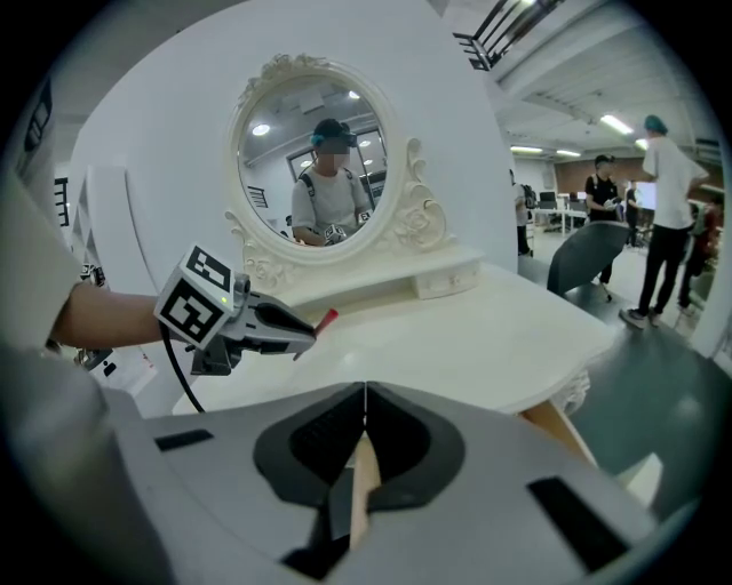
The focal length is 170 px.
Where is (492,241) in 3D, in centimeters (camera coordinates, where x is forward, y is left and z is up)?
(50.8, -44.0, 18.0)

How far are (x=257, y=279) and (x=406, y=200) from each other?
0.526 m

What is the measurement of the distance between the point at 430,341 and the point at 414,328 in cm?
5.4

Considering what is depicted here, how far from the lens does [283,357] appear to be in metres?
0.382

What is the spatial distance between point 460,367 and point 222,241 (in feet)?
2.466

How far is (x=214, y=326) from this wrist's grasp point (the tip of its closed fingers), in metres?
0.143

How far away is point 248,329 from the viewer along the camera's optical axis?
0.172 meters

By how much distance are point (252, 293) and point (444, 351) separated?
1.022 feet

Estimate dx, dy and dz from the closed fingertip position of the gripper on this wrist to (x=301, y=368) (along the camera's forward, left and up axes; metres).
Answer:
(0.221, 0.127, -0.103)

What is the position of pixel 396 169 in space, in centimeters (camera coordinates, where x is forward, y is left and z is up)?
(39.7, -8.1, 32.9)

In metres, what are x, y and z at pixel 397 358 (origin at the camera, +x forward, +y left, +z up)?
(0.285, -0.055, -0.113)

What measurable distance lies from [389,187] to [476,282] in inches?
13.43

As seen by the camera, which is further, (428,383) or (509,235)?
(509,235)

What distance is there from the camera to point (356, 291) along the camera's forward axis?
0.533 meters

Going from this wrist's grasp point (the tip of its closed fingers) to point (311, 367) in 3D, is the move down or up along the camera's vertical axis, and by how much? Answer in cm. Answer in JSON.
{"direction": "down", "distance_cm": 9.7}

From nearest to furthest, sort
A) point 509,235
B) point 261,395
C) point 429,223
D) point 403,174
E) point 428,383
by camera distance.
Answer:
point 428,383 → point 261,395 → point 403,174 → point 429,223 → point 509,235

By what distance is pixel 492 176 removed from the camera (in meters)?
0.427

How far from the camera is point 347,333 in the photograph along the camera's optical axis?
403 mm

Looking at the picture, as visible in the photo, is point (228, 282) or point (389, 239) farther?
point (389, 239)

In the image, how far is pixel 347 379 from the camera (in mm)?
271

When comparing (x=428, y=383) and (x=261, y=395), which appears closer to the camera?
(x=428, y=383)

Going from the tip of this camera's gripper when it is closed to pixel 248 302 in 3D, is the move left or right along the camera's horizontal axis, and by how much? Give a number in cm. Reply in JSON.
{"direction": "left", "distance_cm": 14.9}

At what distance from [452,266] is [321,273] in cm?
36.8

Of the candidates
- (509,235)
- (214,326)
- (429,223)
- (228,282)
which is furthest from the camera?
(509,235)

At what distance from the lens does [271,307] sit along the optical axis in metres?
0.230

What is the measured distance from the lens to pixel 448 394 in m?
0.192

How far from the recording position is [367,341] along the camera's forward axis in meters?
0.354
